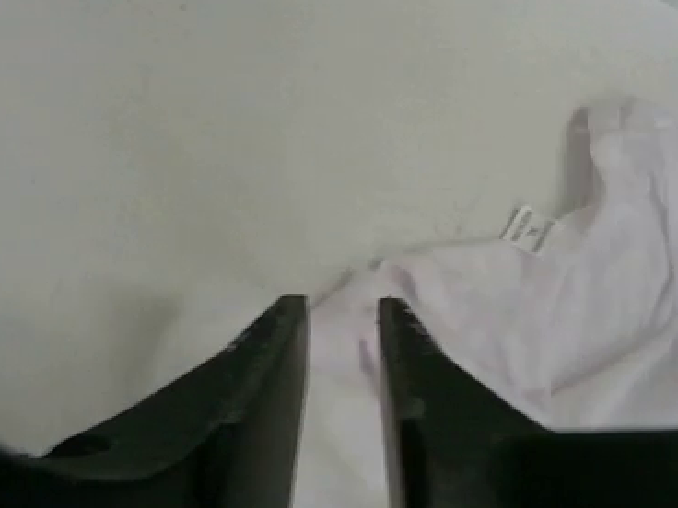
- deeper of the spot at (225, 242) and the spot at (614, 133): the spot at (614, 133)
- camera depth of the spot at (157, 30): 0.32 meters
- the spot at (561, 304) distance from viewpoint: 0.33 meters
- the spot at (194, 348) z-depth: 0.29 meters
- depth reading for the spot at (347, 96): 0.33 meters
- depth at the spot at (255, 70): 0.32 meters
